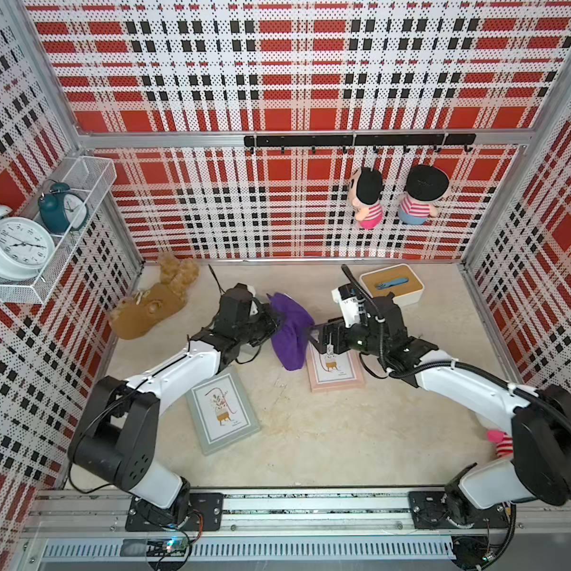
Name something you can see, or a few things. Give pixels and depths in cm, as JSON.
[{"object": "doll with blue clothes", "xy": [427, 184], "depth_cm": 94.0}, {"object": "black hook rail", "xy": [467, 141], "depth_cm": 90.0}, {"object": "white wire shelf basket", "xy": [92, 178], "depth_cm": 92.1}, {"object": "doll with pink clothes", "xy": [366, 191], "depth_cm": 99.3}, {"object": "green picture frame", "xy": [222, 418], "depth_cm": 87.4}, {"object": "brown plush toy", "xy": [136, 314], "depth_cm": 98.1}]
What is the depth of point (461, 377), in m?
0.547
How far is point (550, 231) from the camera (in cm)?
89.5
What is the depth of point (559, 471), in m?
0.435
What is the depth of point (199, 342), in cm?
64.1
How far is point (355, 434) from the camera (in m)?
0.859
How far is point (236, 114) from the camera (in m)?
0.883
